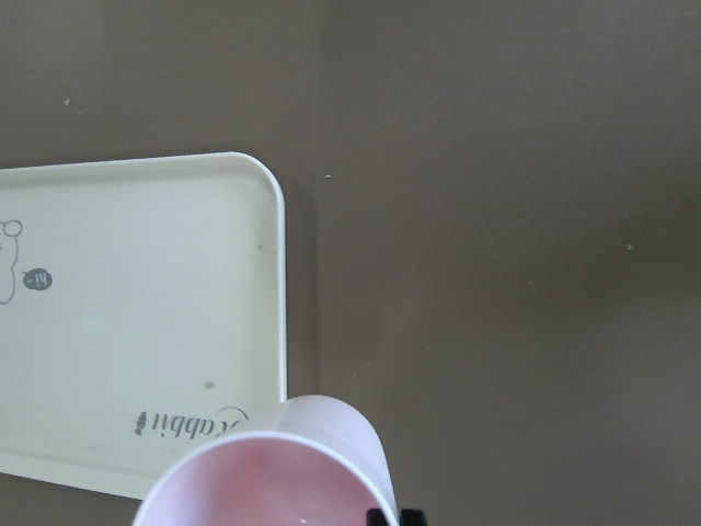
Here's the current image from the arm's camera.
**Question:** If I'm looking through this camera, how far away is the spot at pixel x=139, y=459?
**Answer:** Around 0.342 m

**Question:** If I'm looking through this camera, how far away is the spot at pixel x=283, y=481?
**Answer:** Around 0.216 m

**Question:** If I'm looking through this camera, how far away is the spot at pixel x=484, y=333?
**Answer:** Around 0.273 m

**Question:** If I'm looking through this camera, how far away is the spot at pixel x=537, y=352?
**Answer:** Around 0.265 m

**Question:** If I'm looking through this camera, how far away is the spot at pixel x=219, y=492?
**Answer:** Around 0.190 m

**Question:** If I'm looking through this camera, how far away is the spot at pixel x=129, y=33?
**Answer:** Around 0.342 m

